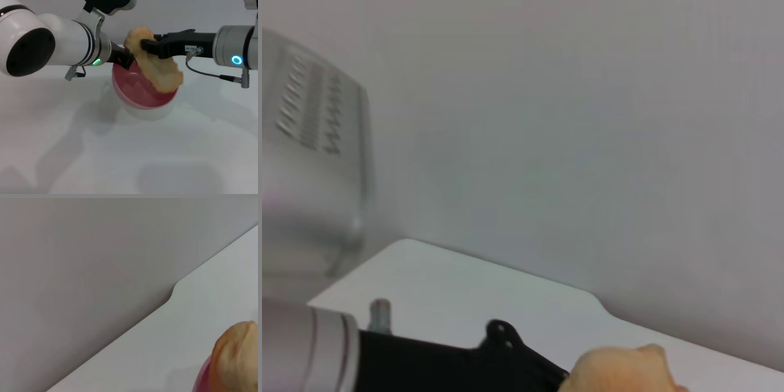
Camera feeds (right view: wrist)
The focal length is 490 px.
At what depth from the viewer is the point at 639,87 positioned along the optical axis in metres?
0.418

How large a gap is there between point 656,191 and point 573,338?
0.670 ft

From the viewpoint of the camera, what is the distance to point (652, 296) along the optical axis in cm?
54.9

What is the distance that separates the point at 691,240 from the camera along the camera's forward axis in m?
0.470

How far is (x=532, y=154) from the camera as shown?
0.529 meters

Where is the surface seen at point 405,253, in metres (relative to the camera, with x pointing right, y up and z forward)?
(-0.192, -0.088, 0.769)

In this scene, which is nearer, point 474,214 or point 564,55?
point 564,55

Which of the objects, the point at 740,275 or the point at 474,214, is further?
the point at 474,214

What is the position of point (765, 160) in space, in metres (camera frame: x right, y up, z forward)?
(0.184, 0.029, 0.389)

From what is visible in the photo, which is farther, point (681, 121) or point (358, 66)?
point (358, 66)

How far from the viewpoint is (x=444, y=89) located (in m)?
0.549

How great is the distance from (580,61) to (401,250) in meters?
0.470

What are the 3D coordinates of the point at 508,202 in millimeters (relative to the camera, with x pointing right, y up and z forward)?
(-25, -6, 599)

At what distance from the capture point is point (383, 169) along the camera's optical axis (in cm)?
70.4

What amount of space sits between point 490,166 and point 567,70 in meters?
0.173

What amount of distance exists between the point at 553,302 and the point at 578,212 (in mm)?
138

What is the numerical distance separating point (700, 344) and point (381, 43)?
0.488 metres

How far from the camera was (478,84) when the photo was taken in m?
0.518

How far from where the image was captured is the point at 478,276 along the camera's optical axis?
680 millimetres

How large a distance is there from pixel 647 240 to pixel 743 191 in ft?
0.388

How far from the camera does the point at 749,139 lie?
1.272 feet
